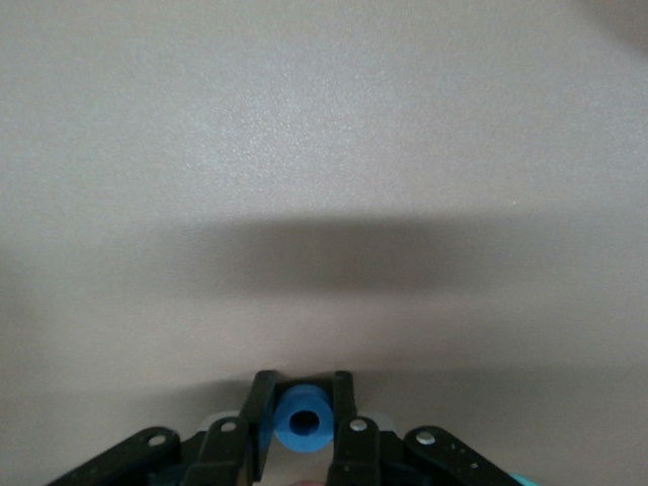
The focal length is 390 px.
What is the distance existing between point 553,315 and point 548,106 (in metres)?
0.080

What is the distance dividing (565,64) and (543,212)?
2.14 inches

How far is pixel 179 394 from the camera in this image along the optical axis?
158 mm

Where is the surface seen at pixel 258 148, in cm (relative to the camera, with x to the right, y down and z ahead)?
(-2.6, -3.7, 14.6)

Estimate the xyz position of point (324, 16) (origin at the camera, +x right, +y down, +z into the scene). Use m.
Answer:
(-0.001, -0.083, 0.141)

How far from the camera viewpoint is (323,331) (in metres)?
0.155

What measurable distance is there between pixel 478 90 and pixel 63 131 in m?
0.155

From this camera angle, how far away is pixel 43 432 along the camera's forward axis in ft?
0.523

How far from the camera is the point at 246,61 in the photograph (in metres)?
0.143

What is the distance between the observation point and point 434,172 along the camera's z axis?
14.7cm

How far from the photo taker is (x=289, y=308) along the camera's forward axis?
15.3cm

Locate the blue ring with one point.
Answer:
[304, 424]

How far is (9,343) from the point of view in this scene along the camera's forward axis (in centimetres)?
15.5

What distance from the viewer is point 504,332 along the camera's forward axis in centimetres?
15.5

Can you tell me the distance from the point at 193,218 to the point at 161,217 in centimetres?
1.2
